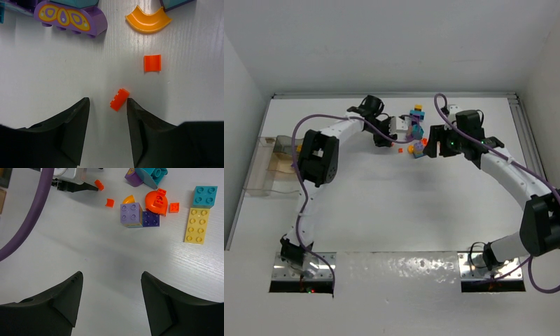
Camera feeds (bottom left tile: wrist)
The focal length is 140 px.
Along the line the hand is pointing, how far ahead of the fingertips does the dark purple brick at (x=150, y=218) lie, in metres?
Roughly 0.150 metres.

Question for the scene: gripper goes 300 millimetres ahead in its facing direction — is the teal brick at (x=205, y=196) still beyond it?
No.

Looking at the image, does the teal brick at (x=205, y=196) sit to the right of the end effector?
Yes.

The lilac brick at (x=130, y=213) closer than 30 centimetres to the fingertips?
Yes.

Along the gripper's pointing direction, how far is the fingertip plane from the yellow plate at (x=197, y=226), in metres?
0.118 metres forward.

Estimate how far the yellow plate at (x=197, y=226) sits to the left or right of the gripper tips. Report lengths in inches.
It's 6.1 inches to the right.

